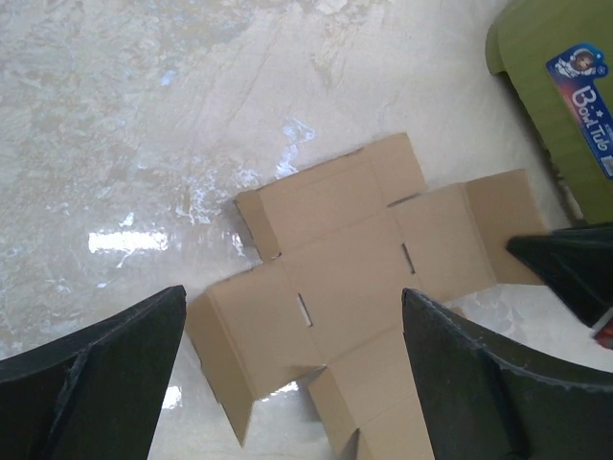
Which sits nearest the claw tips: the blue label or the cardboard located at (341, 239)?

The cardboard

